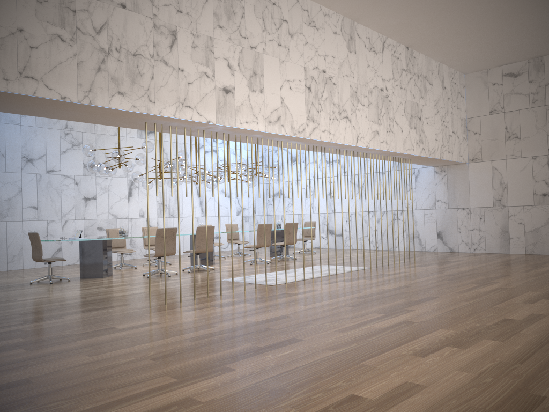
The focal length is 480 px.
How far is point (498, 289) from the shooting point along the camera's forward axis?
6.83 metres

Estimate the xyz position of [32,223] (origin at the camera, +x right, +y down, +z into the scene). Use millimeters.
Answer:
(-6373, 459, 12518)

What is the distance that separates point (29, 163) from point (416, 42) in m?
10.2

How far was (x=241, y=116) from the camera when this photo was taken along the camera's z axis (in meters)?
7.18

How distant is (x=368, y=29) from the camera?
32.2ft

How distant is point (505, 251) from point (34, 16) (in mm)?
11950

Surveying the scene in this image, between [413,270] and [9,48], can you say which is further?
[413,270]

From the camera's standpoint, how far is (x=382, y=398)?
2.92m

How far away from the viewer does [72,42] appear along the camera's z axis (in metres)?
5.36

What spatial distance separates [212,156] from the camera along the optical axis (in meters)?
7.09

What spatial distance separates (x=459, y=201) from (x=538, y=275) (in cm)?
546

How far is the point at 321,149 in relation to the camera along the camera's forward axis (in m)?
9.00

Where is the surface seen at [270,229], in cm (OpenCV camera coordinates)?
(-10, 59, 1196)

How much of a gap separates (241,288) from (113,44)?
4.08 metres

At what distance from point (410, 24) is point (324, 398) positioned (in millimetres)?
8714

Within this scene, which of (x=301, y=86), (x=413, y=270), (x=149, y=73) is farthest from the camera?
(x=413, y=270)

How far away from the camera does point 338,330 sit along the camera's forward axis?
184 inches

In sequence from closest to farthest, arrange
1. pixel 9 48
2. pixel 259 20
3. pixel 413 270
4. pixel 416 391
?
pixel 416 391 → pixel 9 48 → pixel 259 20 → pixel 413 270

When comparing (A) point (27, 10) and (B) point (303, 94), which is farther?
(B) point (303, 94)

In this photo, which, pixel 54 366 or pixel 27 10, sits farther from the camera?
pixel 27 10

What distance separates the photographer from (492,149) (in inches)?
505

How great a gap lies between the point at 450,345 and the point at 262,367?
64.8 inches

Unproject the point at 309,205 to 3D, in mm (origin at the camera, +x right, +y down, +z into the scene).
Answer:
(1259, -10, 17313)
